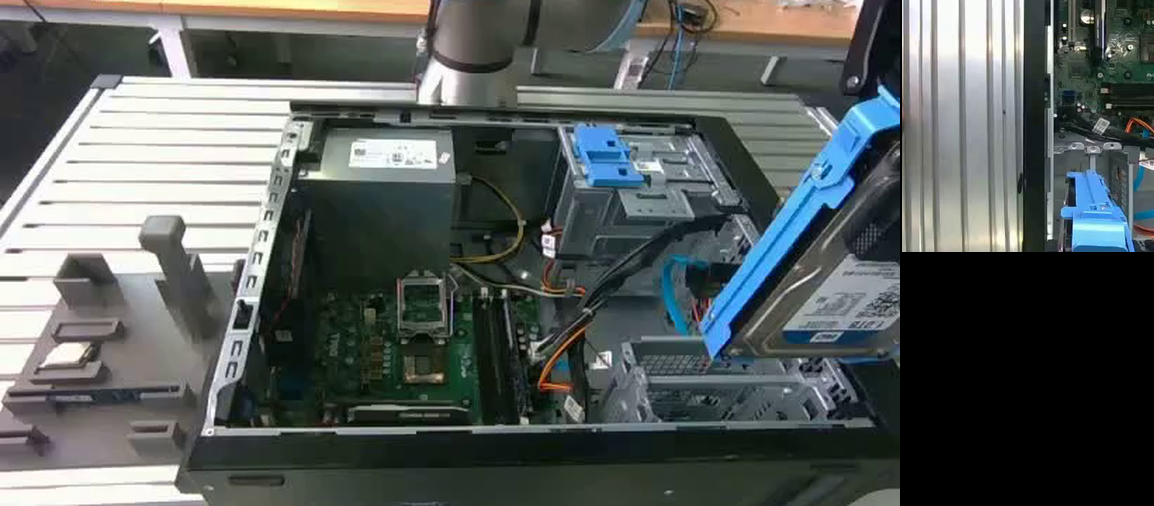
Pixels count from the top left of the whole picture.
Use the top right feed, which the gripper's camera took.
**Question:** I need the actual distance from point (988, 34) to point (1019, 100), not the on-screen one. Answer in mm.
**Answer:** Around 105 mm.

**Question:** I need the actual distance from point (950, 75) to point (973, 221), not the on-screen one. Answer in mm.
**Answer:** Around 214 mm.

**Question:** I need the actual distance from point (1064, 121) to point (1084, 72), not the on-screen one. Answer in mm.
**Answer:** Around 82 mm.

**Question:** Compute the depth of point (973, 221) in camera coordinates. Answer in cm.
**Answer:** Around 48.1 cm.

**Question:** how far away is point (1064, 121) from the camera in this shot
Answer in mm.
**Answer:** Around 415 mm.

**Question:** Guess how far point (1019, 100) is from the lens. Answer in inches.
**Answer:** Around 19.1 in.

